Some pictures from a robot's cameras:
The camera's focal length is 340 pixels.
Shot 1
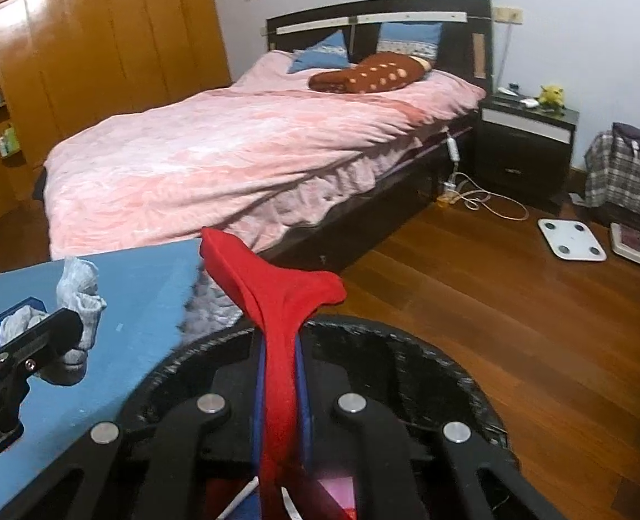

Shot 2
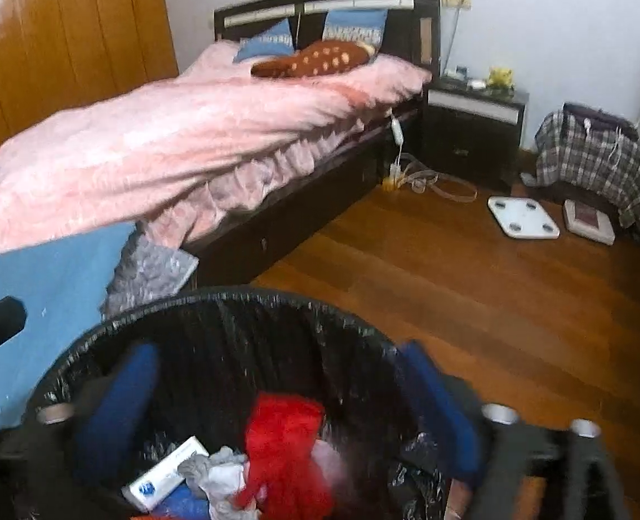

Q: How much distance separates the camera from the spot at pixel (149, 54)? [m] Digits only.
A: 2.67
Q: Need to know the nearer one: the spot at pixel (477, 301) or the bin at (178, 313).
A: bin at (178, 313)
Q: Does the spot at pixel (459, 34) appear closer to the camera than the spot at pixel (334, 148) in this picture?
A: No
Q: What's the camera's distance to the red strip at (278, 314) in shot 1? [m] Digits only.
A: 0.13
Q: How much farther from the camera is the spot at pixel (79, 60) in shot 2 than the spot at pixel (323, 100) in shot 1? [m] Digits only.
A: 0.84
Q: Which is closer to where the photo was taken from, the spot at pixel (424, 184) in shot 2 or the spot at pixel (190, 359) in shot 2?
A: spot at pixel (190, 359) in shot 2
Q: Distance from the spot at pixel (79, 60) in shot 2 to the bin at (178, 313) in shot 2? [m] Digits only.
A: 3.28
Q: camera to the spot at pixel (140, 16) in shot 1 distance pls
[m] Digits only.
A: 2.26
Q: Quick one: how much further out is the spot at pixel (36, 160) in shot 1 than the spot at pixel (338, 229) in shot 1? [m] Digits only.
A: 1.05
